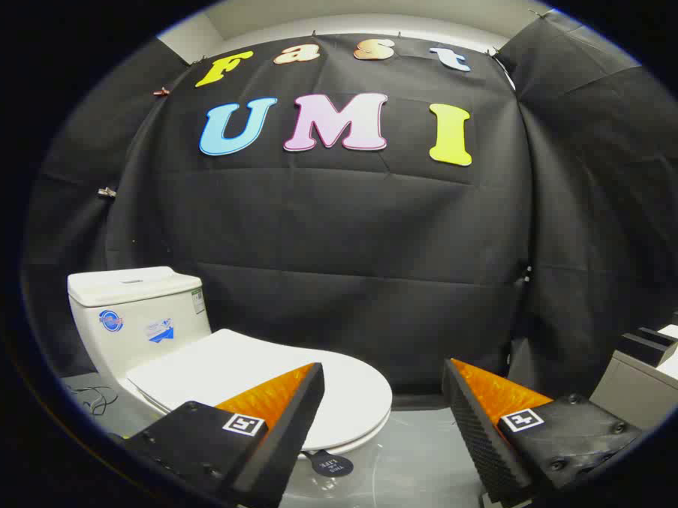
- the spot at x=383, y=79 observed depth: 30 in.
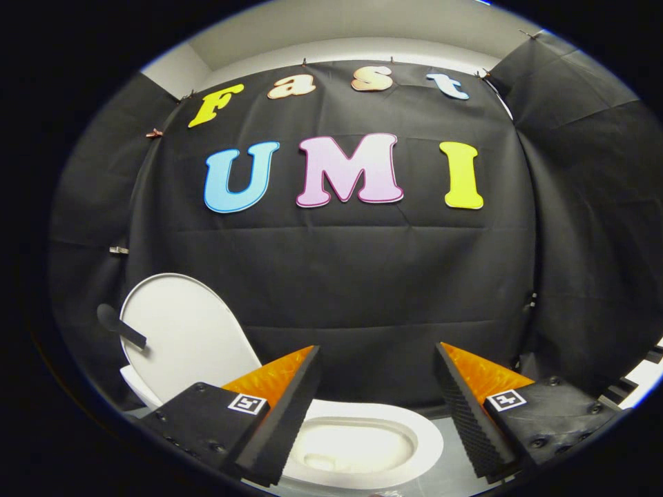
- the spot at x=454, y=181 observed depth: 28 in.
